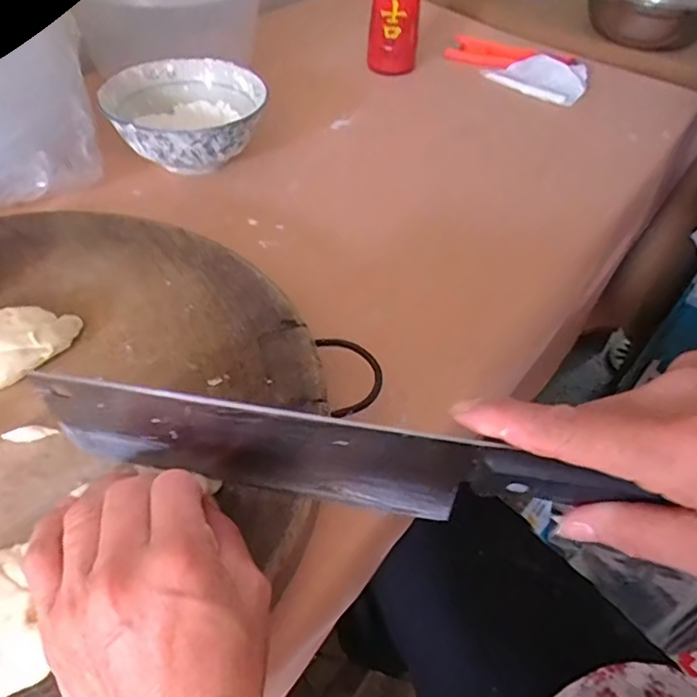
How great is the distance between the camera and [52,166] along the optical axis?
0.50 metres

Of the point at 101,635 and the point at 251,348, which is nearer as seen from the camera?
the point at 101,635

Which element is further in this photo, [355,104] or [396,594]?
[355,104]

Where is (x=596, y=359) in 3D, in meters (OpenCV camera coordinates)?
(0.595, 0.026, 1.402)

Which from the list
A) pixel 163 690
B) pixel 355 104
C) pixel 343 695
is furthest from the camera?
pixel 343 695

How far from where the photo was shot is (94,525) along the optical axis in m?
0.23

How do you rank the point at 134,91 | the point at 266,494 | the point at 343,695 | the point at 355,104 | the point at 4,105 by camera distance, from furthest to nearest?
the point at 343,695 → the point at 355,104 → the point at 134,91 → the point at 4,105 → the point at 266,494

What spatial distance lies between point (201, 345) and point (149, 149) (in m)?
0.25

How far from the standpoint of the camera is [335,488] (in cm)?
26.9

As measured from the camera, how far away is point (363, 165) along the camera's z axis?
66.9 cm

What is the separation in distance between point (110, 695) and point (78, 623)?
2.6 cm

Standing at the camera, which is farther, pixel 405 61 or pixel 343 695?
pixel 343 695

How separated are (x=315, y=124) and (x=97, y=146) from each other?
236 millimetres

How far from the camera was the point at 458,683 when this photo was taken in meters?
0.42

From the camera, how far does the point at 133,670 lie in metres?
0.19

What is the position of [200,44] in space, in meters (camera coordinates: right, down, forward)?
(-0.183, -0.377, 0.725)

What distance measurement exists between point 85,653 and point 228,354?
0.18 metres

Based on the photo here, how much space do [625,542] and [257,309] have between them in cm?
25.1

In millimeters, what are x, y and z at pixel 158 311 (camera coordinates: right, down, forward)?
(-122, -24, 376)

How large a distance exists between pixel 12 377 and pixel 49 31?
13.67 inches

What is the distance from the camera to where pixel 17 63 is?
0.48m

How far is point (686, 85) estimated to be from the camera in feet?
2.49

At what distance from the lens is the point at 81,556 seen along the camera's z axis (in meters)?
0.22
